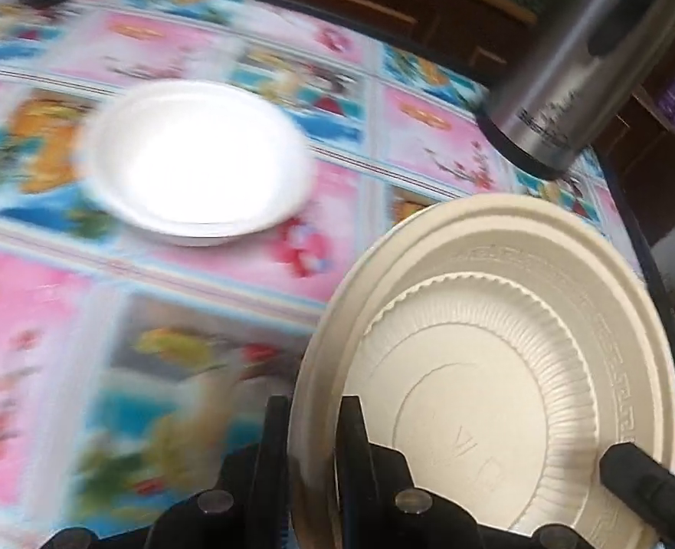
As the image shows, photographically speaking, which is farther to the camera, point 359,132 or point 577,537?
point 359,132

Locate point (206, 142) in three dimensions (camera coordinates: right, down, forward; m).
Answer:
(-0.082, -0.084, 0.283)

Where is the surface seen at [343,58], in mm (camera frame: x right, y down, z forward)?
(8, -220, 446)

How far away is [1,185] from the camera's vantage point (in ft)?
0.76

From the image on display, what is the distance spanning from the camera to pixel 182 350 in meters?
0.22

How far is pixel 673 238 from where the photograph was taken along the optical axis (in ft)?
4.62

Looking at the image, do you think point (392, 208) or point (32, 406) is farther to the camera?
point (392, 208)

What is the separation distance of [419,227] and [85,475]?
16.9 centimetres

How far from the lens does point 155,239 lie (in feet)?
0.82

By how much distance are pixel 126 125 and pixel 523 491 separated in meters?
0.27

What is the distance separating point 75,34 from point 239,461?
1.360ft

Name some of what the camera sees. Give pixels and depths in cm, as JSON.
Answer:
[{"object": "white bowl", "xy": [197, 168], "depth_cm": 28.3}, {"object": "beige ribbed plate", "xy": [503, 375], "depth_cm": 16.4}, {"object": "steel thermos jug", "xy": [588, 60], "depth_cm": 36.1}]

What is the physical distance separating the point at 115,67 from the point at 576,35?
40.4 centimetres

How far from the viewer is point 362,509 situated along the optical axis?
0.251 feet

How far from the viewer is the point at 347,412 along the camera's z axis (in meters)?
0.11

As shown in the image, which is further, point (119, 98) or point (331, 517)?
point (119, 98)

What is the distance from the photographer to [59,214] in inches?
9.27

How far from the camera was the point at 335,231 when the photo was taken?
0.993 ft
